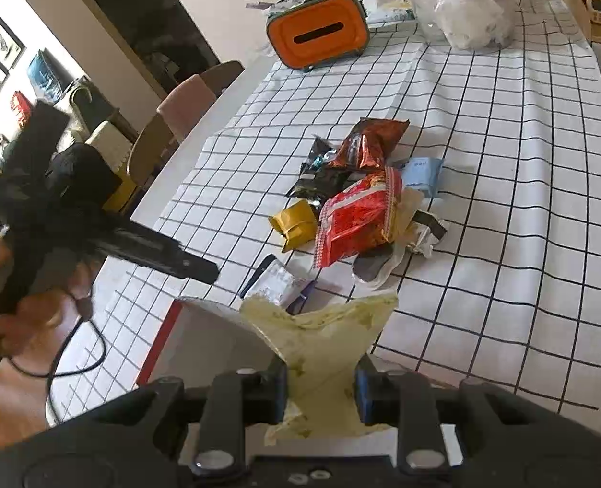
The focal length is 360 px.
Q: Need the farther of the surface at x=589, y=424 and the orange case at pixel x=317, y=34 from the camera.
(1) the surface at x=589, y=424
(2) the orange case at pixel x=317, y=34
A: 2
Q: Need the farther of the box at pixel x=214, y=336 and the pale yellow-green packet at pixel x=324, y=336 from the camera.
(1) the pale yellow-green packet
(2) the box
A: 2
Q: Need the farther of the surface at x=76, y=90 and the white grid cloth at pixel x=497, y=139 from the camera.
(1) the surface at x=76, y=90
(2) the white grid cloth at pixel x=497, y=139
A: 1
Q: Need the farther of the surface at x=189, y=34 and the surface at x=247, y=279 from the camera.
(1) the surface at x=189, y=34
(2) the surface at x=247, y=279
A: 1
